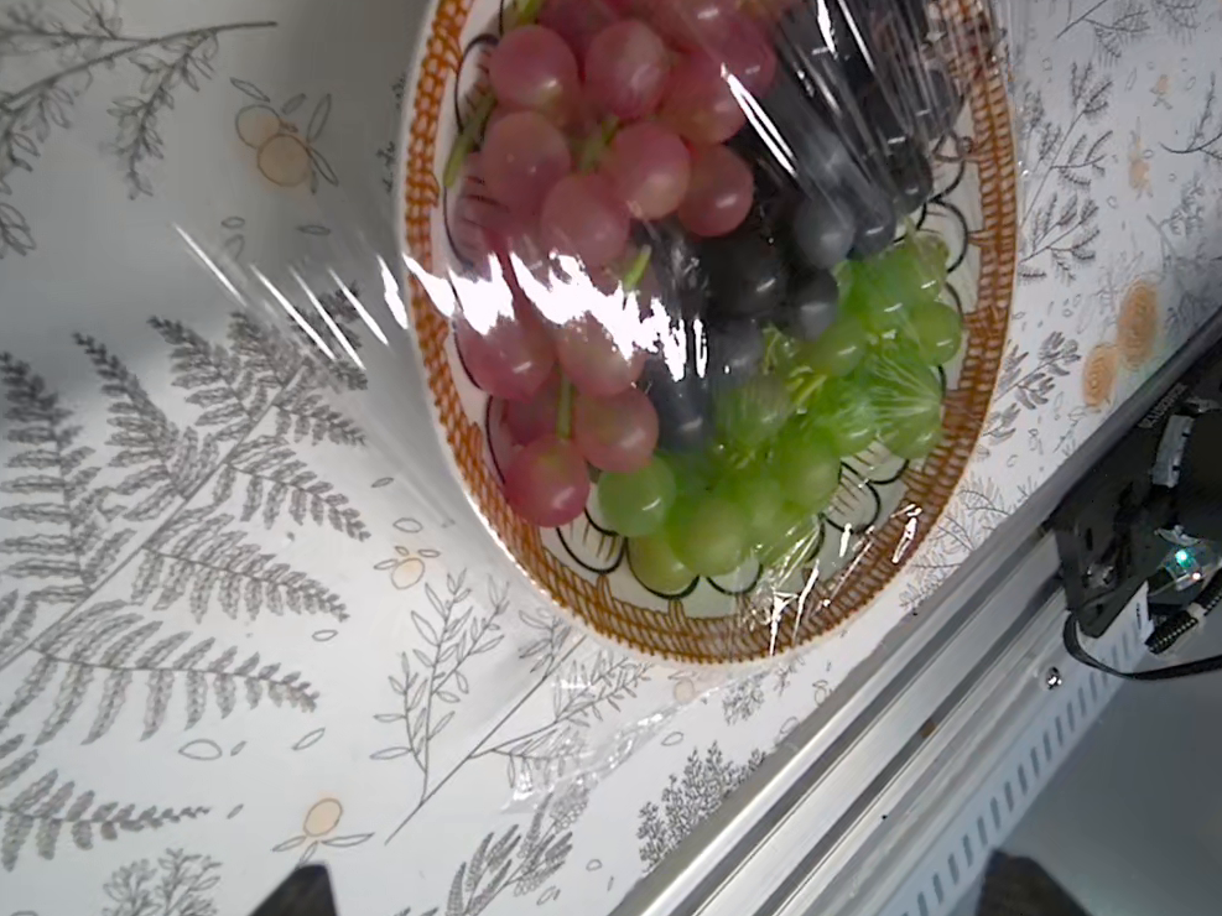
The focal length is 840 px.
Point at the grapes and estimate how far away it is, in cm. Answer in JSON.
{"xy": [612, 71], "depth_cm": 17.2}
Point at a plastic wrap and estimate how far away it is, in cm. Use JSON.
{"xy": [583, 315], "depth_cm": 17.3}
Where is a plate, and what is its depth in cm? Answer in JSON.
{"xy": [989, 201], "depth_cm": 26.9}
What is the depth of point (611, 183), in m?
0.172
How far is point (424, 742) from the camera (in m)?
0.210
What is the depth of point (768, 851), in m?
0.294
